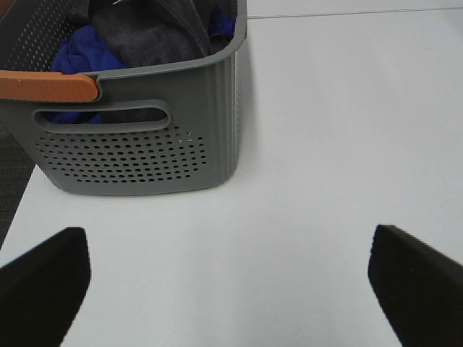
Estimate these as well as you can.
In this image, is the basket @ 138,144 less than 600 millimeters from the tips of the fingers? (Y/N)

Y

